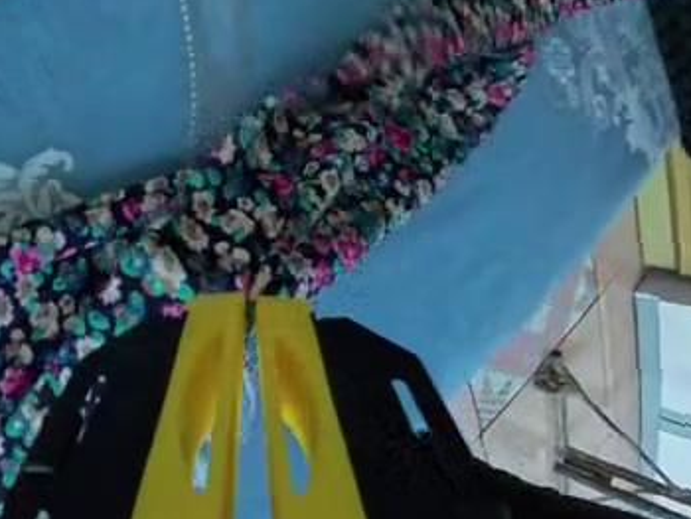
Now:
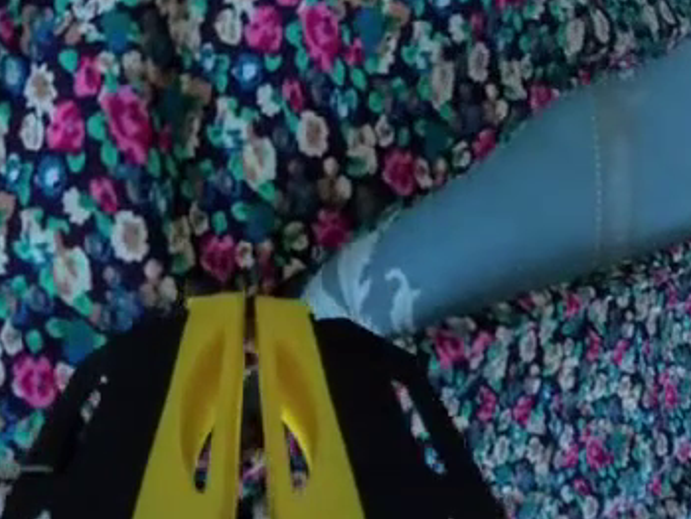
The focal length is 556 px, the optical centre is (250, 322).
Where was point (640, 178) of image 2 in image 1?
out of view
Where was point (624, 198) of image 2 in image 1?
out of view
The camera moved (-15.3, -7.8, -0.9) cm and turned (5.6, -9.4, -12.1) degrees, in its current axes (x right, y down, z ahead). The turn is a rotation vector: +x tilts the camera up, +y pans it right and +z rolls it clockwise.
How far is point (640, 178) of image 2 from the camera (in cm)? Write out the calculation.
Match in image 1: out of view, so can't triangulate
Depth by eye ≈ 27.2 cm
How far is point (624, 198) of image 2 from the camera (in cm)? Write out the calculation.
Match in image 1: out of view, so can't triangulate
Depth by eye ≈ 27.0 cm
